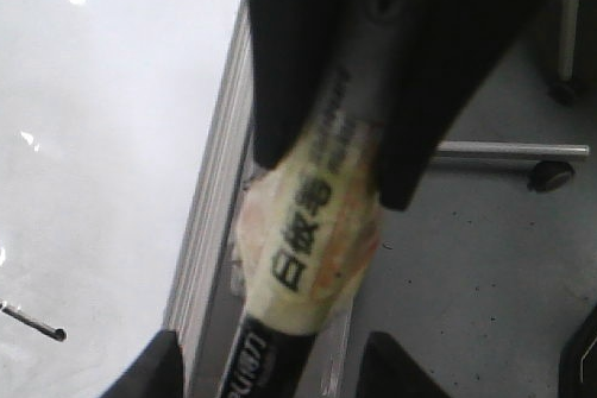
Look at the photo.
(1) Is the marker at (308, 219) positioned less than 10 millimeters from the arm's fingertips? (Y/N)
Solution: N
